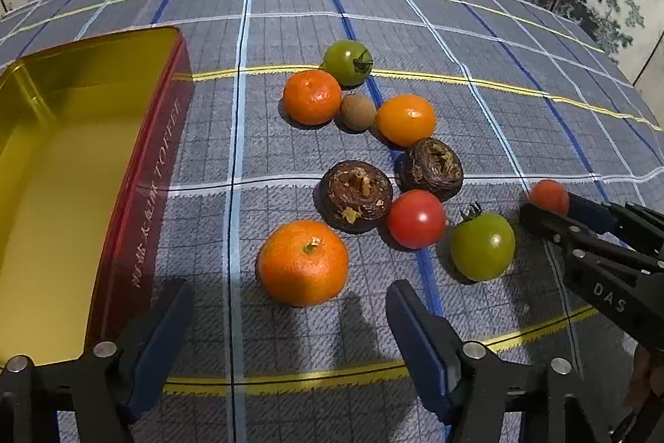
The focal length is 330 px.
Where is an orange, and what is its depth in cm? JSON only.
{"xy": [302, 263], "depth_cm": 13.4}
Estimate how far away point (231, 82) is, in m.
0.241
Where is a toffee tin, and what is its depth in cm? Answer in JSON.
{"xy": [37, 176], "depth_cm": 19.0}
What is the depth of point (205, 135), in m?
0.211
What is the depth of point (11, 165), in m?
0.195
